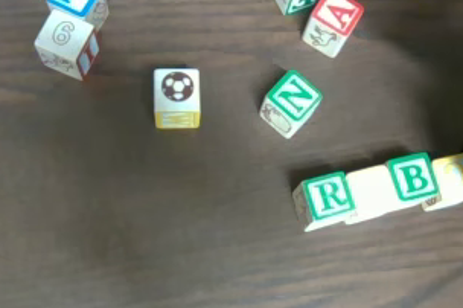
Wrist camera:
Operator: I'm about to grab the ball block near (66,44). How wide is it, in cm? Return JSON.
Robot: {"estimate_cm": 3.8}
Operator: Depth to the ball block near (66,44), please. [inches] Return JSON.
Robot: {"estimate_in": 12.7}
